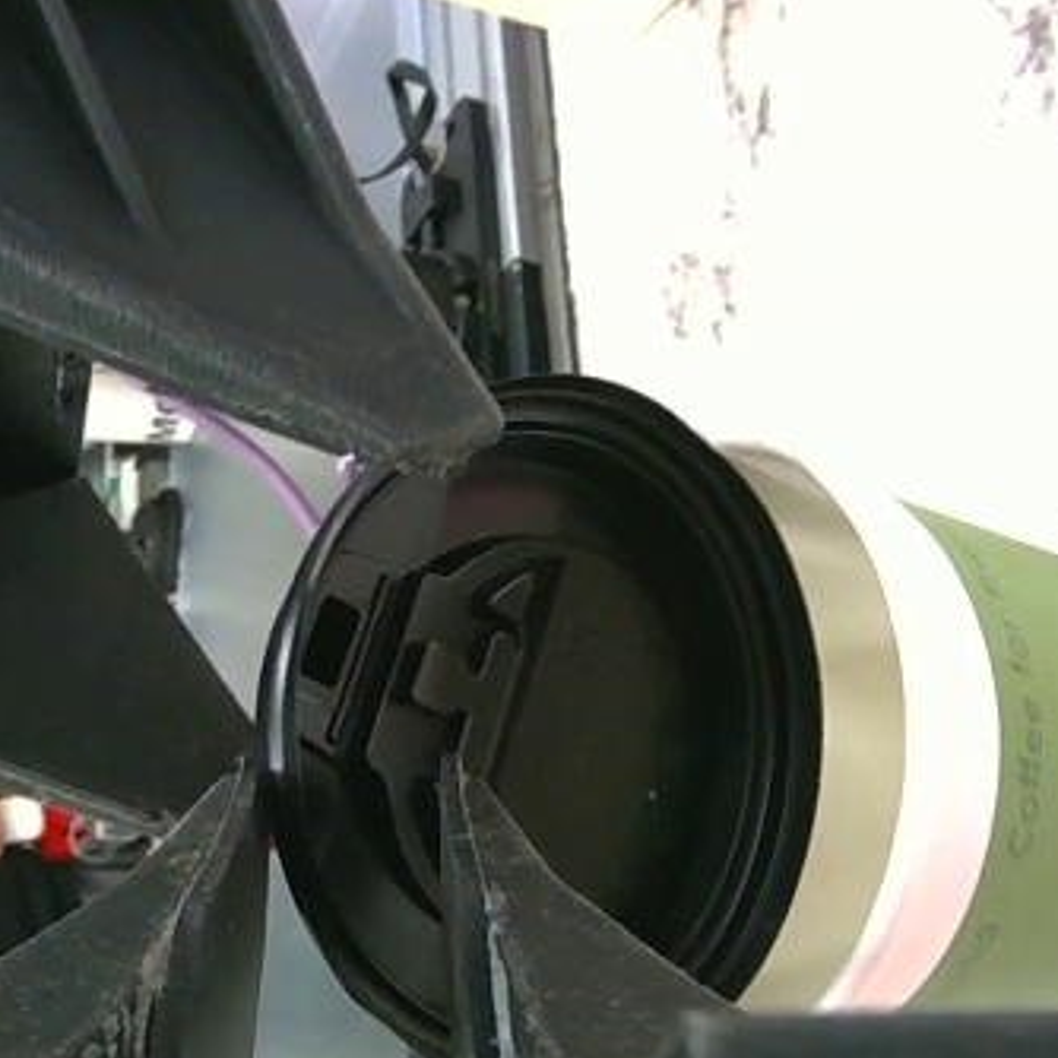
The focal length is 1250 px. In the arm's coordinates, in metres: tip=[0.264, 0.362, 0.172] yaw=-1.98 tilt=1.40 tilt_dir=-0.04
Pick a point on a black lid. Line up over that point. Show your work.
Black lid: at (568, 612)
Going straight down, the gripper lands at: (353, 801)
Error right in the image ≈ 0.002 m
Error up in the image ≈ 0.028 m
Image right, in the arm's axes = (cos(yaw), sin(yaw)) = (cos(-1.98), sin(-1.98)) = (-0.398, -0.917)
Image up, in the arm's axes = (-sin(yaw), cos(yaw)) = (0.917, -0.398)
Move = error right × image right + error up × image up = 0.002 × (-0.398, -0.917) + 0.028 × (0.917, -0.398) = (0.025, -0.013) m
New position = tip + move = (0.264, 0.362) + (0.025, -0.013) = (0.289, 0.349) m
Length of the move = √(0.025² + (-0.013)²) = 0.028 m
Lined up before the move (within 0.02 m)? 0.028 ≥ 0.02, so no
